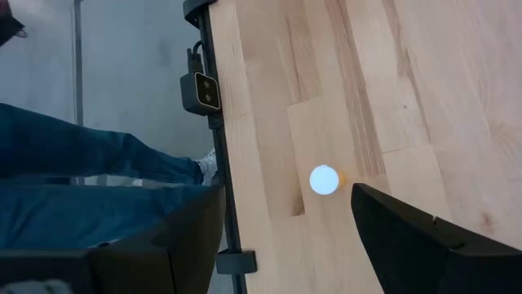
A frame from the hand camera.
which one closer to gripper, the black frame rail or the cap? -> The cap
